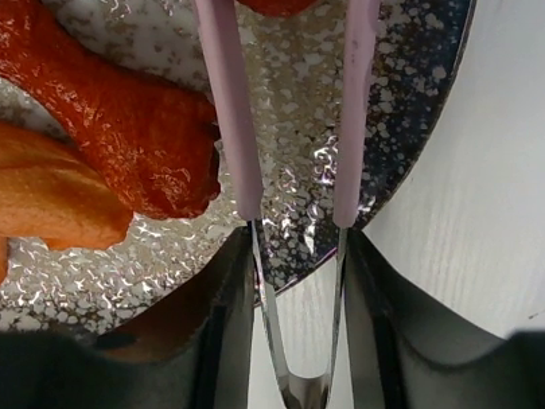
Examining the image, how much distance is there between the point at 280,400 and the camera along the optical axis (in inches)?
11.73

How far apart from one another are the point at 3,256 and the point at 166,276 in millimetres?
54

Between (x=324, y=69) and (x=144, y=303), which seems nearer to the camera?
(x=324, y=69)

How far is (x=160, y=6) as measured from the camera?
125mm

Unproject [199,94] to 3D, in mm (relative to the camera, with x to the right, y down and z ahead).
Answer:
(-18, -28, 131)

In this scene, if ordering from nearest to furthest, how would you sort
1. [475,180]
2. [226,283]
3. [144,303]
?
[226,283] → [475,180] → [144,303]

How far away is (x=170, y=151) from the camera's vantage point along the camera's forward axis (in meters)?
0.127

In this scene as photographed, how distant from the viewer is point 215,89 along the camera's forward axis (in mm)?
119

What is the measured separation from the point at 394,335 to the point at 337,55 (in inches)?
3.25

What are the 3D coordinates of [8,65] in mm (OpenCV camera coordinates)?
(-59, -31, 119)

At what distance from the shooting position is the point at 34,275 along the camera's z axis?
200 millimetres

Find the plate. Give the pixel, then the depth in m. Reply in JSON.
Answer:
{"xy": [435, 0], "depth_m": 0.115}

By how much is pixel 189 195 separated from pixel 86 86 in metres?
0.036

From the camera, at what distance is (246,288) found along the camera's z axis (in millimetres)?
113

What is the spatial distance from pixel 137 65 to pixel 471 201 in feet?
0.403

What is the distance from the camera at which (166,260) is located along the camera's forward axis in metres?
0.194

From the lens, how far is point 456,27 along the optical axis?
0.382 feet

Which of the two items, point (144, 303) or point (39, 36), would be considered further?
point (144, 303)
